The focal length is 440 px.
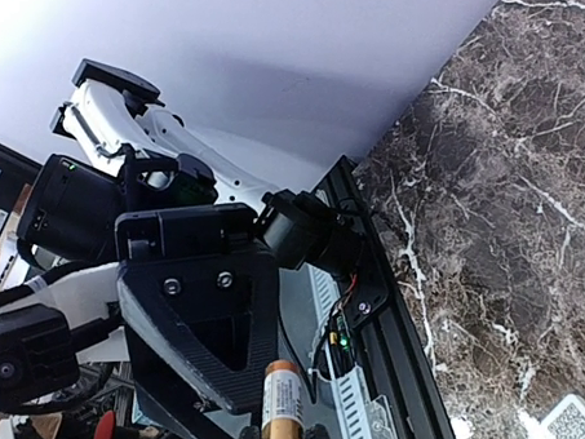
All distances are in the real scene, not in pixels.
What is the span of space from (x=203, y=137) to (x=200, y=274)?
1.745 ft

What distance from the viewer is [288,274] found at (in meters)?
0.705

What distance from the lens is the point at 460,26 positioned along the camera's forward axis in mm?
602

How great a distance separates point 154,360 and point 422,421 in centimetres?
29.0

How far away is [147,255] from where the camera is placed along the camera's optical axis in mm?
177

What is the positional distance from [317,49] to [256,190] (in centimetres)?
25.9

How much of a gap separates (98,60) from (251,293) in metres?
0.550

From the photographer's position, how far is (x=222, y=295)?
6.74 inches

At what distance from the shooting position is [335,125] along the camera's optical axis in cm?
68.4

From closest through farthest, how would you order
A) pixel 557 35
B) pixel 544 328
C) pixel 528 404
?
1. pixel 528 404
2. pixel 544 328
3. pixel 557 35

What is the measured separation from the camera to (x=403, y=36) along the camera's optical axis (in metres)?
0.608

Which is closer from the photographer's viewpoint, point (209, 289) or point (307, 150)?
point (209, 289)

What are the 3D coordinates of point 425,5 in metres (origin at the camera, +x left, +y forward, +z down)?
(-0.197, 0.581, -0.314)

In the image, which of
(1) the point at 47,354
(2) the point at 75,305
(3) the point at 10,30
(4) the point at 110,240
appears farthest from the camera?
(3) the point at 10,30

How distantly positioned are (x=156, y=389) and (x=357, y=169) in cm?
54.8

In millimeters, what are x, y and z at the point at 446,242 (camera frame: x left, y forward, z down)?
(-164, 454, 24)

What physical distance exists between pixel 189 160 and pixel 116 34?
373 millimetres

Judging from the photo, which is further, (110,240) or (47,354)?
(110,240)

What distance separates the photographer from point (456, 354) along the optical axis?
0.376 metres

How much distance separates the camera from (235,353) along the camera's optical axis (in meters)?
0.172

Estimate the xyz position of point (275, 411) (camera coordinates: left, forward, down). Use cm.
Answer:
(0.4, 10.2, 4.7)

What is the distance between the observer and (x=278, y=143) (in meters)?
0.693

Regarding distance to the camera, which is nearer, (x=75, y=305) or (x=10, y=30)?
(x=75, y=305)
